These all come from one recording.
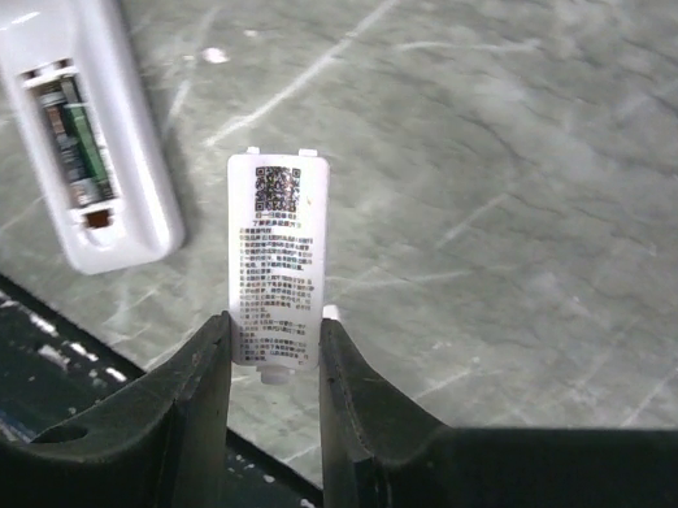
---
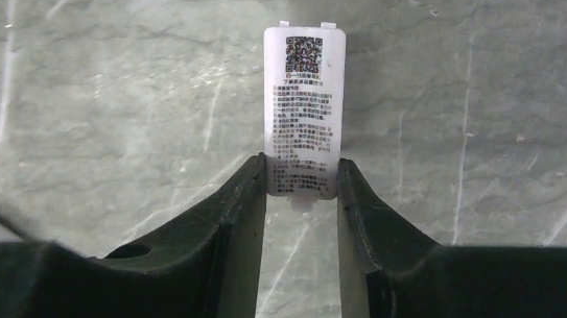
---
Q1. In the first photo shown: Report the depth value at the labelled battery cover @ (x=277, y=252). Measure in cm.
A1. about 13.7cm

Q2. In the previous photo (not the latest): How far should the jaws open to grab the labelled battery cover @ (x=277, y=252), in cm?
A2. about 2.3cm

